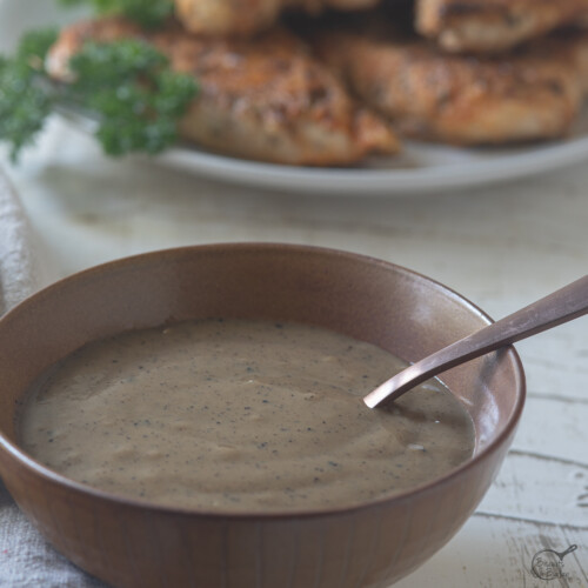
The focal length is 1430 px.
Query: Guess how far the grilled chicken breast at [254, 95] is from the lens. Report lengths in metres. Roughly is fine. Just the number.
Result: 0.62
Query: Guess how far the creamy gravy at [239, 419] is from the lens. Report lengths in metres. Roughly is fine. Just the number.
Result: 0.38
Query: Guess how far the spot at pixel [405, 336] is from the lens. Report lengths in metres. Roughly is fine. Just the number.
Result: 0.42
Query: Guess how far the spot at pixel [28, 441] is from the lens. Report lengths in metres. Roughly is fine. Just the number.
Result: 0.37
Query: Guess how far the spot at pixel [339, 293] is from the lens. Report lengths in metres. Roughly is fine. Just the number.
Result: 0.43
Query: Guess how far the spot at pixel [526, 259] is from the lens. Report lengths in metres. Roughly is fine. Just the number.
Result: 0.59
